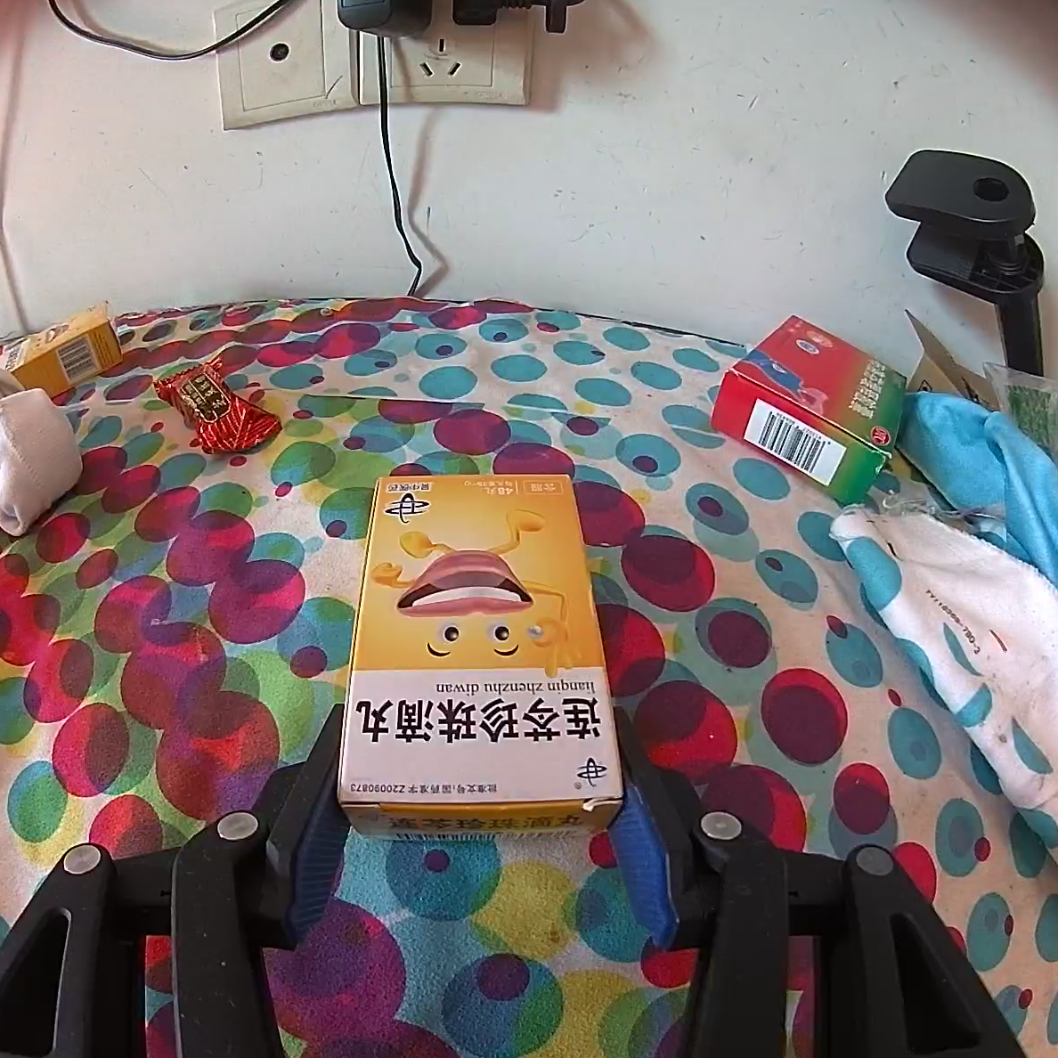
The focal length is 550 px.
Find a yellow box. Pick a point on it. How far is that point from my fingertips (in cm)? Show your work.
Where the fingertips would meet: pixel (484, 732), depth ≈ 12.9 cm
Yellow box: pixel (477, 691), depth ≈ 10.2 cm
Forward = object depth − fingertip depth = 10.2 − 12.9 = -2.7 cm
Right of the fingertips ≈ -0.1 cm
Down from the fingertips ≈ -1.6 cm
Distance = √(forward² + right² + down²) = √((-2.7)² + (-0.1)² + (-1.6)²) = 3.1 cm
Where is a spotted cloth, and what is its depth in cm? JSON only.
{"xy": [111, 675], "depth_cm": 13.3}
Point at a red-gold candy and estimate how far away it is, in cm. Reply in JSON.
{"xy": [224, 421], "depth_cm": 18.7}
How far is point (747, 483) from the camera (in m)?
0.187
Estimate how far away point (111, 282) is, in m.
0.290
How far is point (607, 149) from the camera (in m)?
0.205
